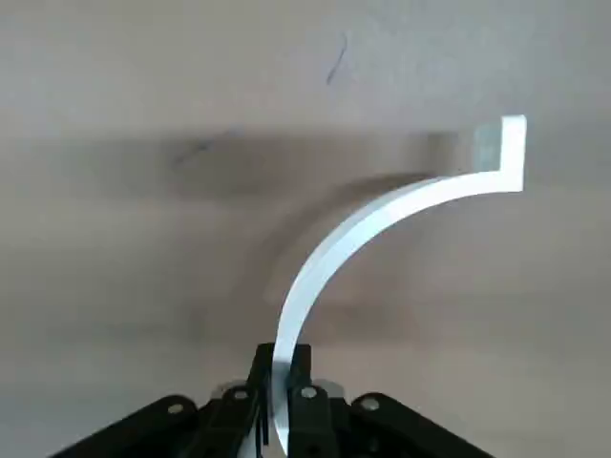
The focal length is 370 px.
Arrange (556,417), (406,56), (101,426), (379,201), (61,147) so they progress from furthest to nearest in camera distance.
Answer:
(101,426)
(556,417)
(61,147)
(406,56)
(379,201)

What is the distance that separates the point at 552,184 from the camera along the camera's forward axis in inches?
7.13

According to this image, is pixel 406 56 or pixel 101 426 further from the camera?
pixel 101 426

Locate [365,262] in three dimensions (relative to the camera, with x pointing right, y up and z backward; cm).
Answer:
(3.2, -1.7, -20.0)

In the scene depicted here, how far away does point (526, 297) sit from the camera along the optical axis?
200 millimetres

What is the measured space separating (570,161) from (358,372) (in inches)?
6.25

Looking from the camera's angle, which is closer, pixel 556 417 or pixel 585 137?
pixel 585 137

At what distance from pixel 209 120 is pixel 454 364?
0.192 metres

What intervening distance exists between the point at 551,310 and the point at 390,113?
139 millimetres

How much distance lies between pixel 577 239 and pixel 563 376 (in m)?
0.084

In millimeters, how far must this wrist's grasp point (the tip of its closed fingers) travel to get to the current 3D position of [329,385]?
64

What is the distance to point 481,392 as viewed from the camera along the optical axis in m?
0.219

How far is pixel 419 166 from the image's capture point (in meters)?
0.183

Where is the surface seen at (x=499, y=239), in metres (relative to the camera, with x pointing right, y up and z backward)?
(0.100, -0.004, -0.191)

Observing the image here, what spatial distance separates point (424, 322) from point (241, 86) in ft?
0.524

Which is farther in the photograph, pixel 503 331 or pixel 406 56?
pixel 503 331

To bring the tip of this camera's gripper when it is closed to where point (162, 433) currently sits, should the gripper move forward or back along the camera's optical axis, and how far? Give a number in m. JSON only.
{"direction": "back", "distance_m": 0.061}

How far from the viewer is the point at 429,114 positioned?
0.576 ft

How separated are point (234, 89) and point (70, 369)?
8.01 inches

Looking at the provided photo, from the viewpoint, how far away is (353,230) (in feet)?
0.410

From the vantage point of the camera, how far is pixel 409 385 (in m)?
0.221

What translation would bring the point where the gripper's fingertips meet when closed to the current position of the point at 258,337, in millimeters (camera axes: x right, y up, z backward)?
(-20, -8, -63)

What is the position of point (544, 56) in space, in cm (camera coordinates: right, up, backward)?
(10.7, 7.9, -16.5)

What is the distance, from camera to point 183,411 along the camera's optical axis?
0.102 metres

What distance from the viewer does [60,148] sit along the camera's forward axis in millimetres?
193

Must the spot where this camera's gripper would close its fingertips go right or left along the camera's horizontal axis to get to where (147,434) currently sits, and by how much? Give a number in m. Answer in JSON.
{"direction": "left", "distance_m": 0.031}

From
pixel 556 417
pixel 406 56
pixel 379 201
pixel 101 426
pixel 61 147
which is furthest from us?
pixel 101 426
